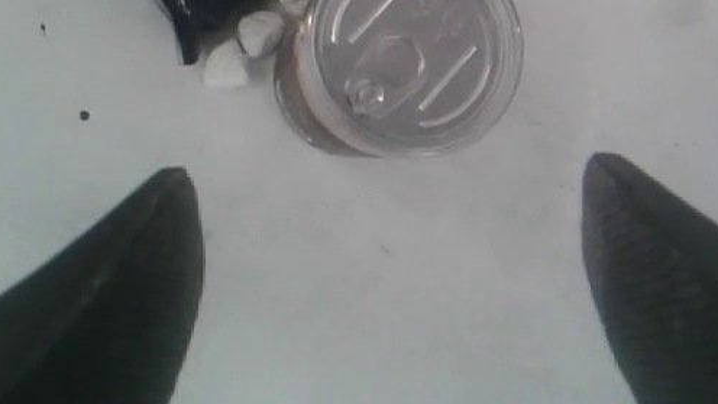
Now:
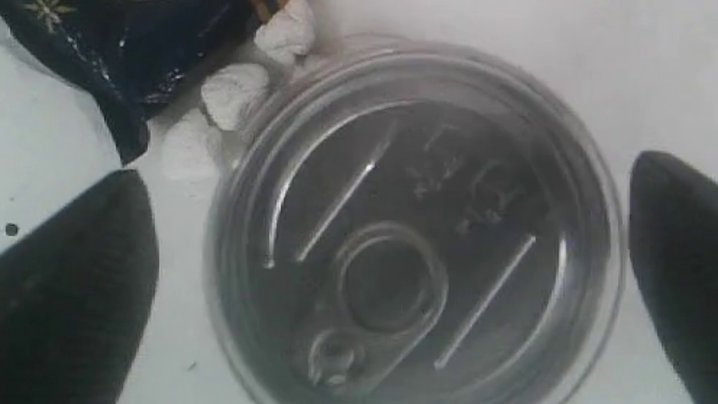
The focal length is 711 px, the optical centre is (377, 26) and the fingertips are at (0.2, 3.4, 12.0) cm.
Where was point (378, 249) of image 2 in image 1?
[392, 44]
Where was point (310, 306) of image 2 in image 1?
[357, 64]
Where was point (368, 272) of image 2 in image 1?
[386, 56]
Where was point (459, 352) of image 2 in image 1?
[432, 103]
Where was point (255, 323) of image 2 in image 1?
[327, 71]
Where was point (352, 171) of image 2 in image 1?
[380, 1]
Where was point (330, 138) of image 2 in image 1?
out of view
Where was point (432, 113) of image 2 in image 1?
out of view
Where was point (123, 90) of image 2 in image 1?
[191, 10]
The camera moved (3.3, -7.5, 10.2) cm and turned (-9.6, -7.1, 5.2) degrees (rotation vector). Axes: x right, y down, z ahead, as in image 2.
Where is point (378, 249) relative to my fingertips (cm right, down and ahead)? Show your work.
In image 1: (392, 44)
Lens distortion: small
Corrected for the turn = (392, 44) rotated by (9.6, 7.1, -5.2) degrees = (478, -82)
Parallax in y = -82 - 249 = -331 px
Pixels from centre = -82 - 26 = -108 px
Depth = (focal length * move down - pixels from centre * move ahead) / parallax = (711 * (-7.5) - (-108) * 10.2) / (-331) = (-5332.5 - (-1101.6)) / (-331) = -4230.9 / (-331) = 12.8 cm
Right of the camera = (x - centre x) * depth / focal length = (378 - 377) * 12.8 / 711 = 0.0 cm
Down from the camera = (y - centre y) * depth / focal length = (249 - 26) * 12.8 / 711 = 4.0 cm
Offset = (right, down, depth) - fingertips = (0.0, 4.0, 12.8) - (0.2, 3.4, 12.0) = (-0.2, 0.6, 0.8) cm
Would closing now pinch that exact spot? maybe
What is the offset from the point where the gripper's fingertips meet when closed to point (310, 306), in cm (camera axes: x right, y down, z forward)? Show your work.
In image 1: (357, 64)
Lens distortion: small
Corrected for the turn = (357, 64) rotated by (9.6, 7.1, -5.2) degrees = (444, -58)
Parallax in y = -58 - 306 = -364 px
Pixels from centre = -58 - 26 = -84 px
Depth = (focal length * move down - pixels from centre * move ahead) / parallax = (711 * (-7.5) - (-84) * 10.2) / (-364) = (-5332.5 - (-856.8)) / (-364) = -4475.7 / (-364) = 12.3 cm
Right of the camera = (x - centre x) * depth / focal length = (310 - 377) * 12.3 / 711 = -1.2 cm
Down from the camera = (y - centre y) * depth / focal length = (306 - 26) * 12.3 / 711 = 4.8 cm
Offset = (right, down, depth) - fingertips = (-1.2, 4.8, 12.3) - (0.2, 3.4, 12.0) = (-1.4, 1.4, 0.3) cm
Would closing now pinch that exact spot? maybe
